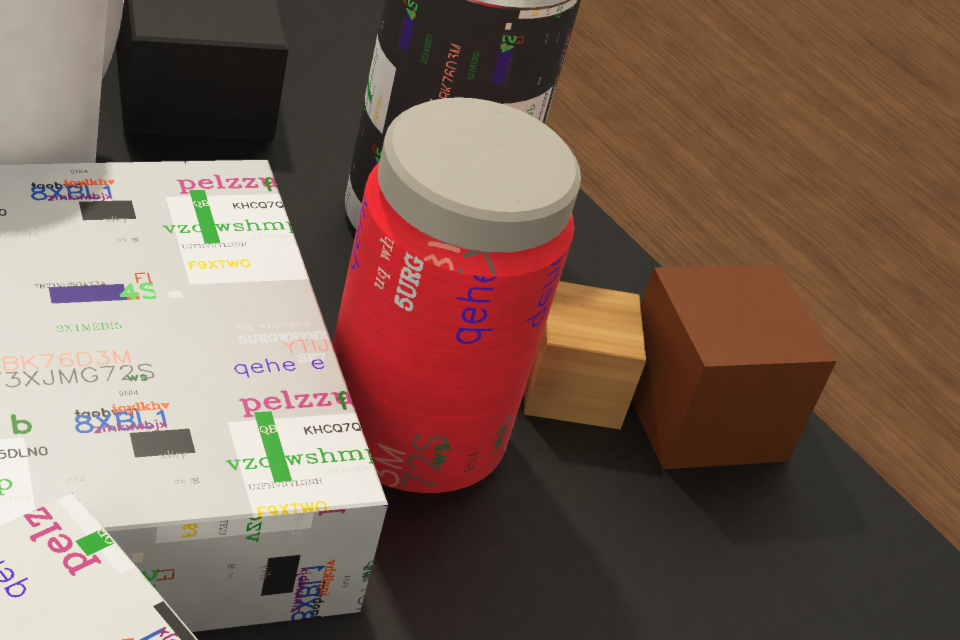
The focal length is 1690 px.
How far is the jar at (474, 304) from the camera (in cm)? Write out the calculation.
Actual span ≈ 6.2 cm
Opposite edges: (349, 264), (544, 326)
Span in pixels = √((544 − 349)² + (326 − 264)²) = 205 px
Depth = focal length × actual span / span in pixels = 1690 × 6.2 / 205 = 51.1 cm
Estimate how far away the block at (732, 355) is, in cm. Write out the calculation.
Actual span ≈ 6.8 cm
Opposite edges: (731, 266), (735, 464)
Span in pixels = √((735 − 731)² + (464 − 266)²) = 198 px
Depth = focal length × actual span / span in pixels = 1690 × 6.8 / 198 = 58.0 cm
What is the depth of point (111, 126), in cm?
65.4
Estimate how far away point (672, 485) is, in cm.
57.2
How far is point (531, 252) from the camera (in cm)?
48.5
